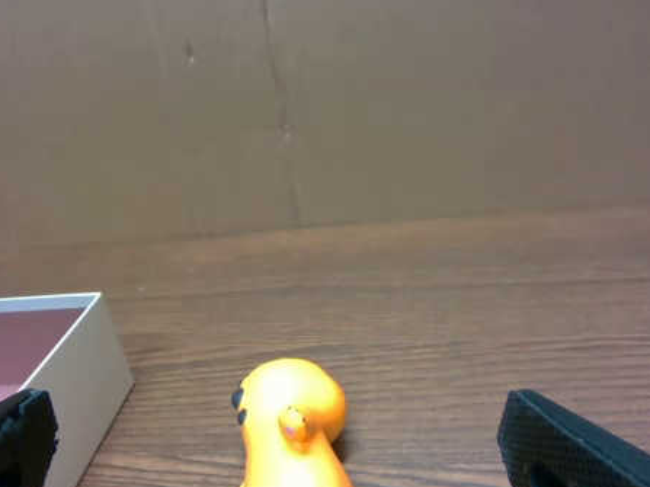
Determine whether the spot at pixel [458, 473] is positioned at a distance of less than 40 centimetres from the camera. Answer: yes
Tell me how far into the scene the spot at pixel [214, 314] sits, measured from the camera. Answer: 47.0 centimetres
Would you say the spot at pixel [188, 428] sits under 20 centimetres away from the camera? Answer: no
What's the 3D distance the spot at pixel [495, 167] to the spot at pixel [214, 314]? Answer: 37.2 centimetres
